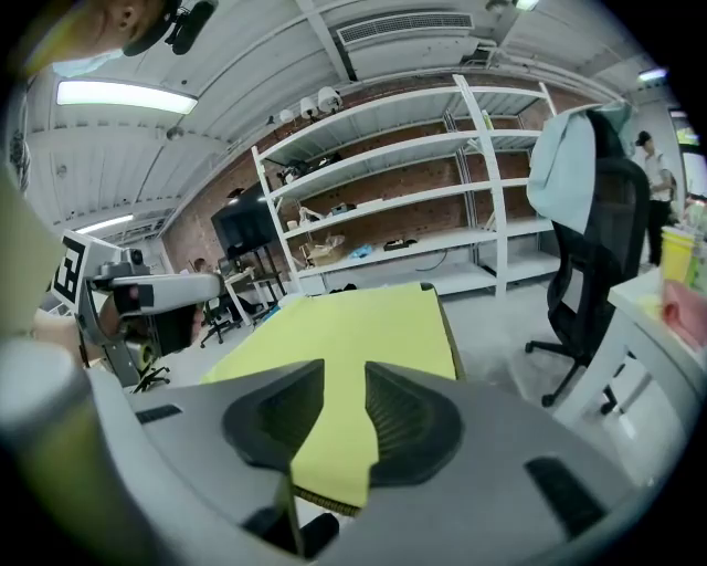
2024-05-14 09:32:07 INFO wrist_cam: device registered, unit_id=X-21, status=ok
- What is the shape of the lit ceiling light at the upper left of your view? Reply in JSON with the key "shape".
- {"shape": "rectangular"}
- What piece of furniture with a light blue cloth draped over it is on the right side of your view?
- A black office chair
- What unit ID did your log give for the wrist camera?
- X-21
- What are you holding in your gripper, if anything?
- Nothing; the gripper is empty
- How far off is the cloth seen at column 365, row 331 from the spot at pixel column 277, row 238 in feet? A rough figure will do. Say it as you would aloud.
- six feet
